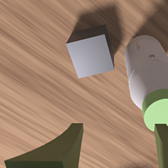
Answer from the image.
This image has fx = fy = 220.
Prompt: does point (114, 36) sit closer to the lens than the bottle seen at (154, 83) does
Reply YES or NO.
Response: NO.

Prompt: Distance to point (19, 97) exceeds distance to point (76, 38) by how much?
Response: Roughly 7.8 centimetres.

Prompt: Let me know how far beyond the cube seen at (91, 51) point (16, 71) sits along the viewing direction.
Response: Roughly 6.4 centimetres.

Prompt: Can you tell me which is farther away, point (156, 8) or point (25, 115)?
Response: Point (25, 115).

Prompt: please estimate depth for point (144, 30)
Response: Roughly 24.0 centimetres.

